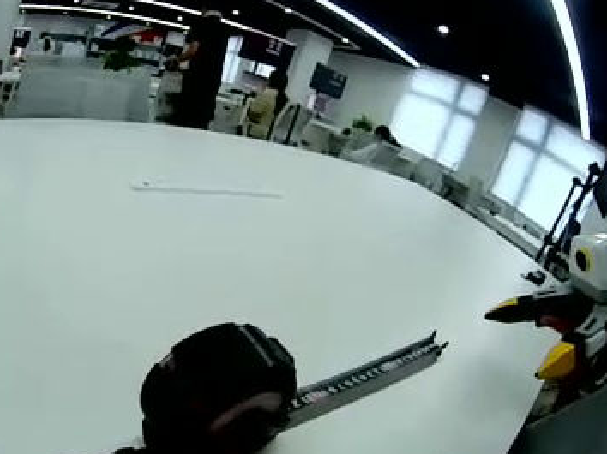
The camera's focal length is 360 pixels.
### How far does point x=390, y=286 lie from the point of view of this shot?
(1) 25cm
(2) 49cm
(2) 49cm

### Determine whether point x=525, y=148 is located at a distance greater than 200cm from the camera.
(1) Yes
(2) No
(1) Yes

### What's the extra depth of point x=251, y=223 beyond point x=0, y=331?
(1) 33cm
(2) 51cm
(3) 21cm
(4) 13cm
(1) 33cm

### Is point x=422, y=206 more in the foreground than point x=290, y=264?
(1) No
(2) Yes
(1) No

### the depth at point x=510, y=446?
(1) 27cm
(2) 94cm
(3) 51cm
(1) 27cm

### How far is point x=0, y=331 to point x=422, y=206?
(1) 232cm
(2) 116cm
(2) 116cm

